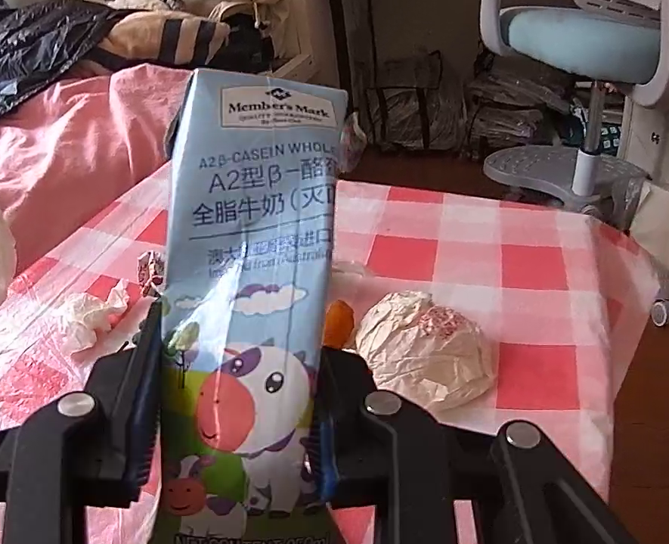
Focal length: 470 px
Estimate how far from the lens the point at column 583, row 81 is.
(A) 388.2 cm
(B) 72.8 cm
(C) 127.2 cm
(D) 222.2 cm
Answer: C
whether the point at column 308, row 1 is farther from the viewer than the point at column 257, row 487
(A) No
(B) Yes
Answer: B
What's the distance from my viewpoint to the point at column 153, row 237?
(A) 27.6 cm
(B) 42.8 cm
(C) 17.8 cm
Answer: B
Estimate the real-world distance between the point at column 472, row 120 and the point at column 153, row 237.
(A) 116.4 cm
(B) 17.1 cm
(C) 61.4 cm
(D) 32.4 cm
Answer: A
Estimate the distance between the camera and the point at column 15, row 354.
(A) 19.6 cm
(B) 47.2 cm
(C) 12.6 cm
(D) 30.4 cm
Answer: D
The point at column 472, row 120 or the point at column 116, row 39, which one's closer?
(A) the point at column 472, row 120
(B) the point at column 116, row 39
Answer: B
